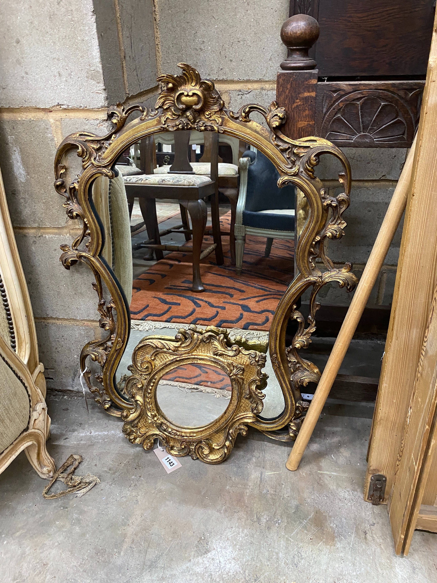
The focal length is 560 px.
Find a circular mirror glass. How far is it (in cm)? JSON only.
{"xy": [193, 394], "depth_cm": 125.1}
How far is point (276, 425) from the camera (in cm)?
123.9
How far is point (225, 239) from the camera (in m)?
1.180
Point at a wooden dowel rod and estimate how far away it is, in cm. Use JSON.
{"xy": [353, 310], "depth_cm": 109.5}
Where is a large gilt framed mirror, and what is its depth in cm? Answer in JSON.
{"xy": [194, 345], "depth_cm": 118.0}
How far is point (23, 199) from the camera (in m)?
1.266
